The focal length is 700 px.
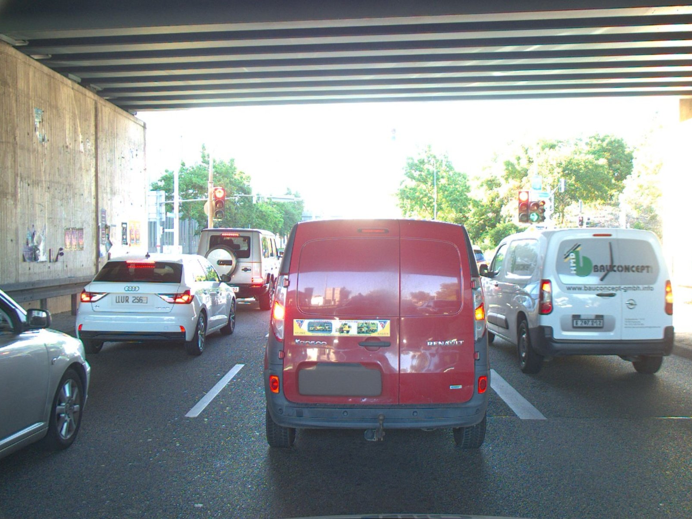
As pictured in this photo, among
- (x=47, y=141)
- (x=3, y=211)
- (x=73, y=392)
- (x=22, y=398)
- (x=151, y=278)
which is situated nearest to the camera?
(x=22, y=398)

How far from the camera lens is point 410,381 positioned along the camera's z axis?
504 cm

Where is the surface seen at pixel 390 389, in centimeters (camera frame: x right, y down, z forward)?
(32, 90, 506)

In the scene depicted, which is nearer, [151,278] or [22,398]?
[22,398]

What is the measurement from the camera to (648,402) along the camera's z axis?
7.16 m

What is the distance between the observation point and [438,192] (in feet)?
242

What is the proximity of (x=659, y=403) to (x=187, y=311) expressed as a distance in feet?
20.3

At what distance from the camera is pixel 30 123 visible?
43.9 ft

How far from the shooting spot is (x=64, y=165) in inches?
583

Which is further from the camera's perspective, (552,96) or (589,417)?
(552,96)

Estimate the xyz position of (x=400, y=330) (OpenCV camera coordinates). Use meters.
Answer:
(0.40, 0.49, 5.06)

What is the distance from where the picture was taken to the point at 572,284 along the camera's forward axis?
810 centimetres

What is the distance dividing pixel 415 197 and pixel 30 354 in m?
68.1

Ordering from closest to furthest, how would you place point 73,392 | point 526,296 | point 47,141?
1. point 73,392
2. point 526,296
3. point 47,141

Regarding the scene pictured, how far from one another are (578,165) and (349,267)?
6765cm

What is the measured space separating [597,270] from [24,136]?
34.2 ft

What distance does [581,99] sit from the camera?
18161 millimetres

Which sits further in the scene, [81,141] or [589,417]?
[81,141]

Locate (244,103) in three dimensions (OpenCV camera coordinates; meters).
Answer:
(-2.80, -4.14, 19.53)

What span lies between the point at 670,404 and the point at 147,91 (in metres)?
14.7

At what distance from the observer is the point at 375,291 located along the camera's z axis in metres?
5.05

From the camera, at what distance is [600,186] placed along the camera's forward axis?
69.1 metres

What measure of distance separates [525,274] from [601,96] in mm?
10355
